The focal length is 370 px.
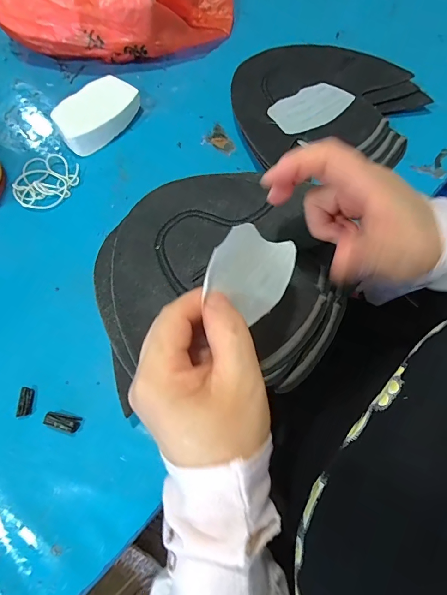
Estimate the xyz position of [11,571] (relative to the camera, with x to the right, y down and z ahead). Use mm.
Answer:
(-157, 203, 271)

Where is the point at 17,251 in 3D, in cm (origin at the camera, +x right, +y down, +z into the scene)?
(-20.6, -4.6, 36.6)

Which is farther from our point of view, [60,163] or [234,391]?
[60,163]

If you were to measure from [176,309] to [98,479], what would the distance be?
185 mm

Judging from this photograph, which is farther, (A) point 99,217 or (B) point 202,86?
(B) point 202,86

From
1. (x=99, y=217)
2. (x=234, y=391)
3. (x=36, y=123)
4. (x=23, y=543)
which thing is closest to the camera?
(x=234, y=391)

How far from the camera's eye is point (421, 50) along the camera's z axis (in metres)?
0.461

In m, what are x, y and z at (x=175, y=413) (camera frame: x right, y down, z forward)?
(-0.023, 0.057, 0.180)

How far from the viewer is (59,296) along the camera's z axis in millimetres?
350

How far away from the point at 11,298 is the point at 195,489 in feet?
0.876

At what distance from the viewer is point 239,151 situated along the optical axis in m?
0.411

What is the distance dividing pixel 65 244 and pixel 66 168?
0.305ft

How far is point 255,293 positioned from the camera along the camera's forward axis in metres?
0.234

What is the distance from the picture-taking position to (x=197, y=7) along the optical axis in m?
0.480

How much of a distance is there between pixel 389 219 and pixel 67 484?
1.010 ft

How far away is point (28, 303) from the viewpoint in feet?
1.134

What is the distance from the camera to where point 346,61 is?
1.396 ft

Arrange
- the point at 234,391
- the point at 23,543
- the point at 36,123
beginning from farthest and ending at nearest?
the point at 36,123 > the point at 23,543 > the point at 234,391

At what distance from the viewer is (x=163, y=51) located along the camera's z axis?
0.442 m

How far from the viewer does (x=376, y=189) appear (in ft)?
0.726

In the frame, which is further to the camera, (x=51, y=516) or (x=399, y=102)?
(x=399, y=102)

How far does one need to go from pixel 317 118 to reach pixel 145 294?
0.914 ft

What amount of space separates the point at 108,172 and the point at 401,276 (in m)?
0.319
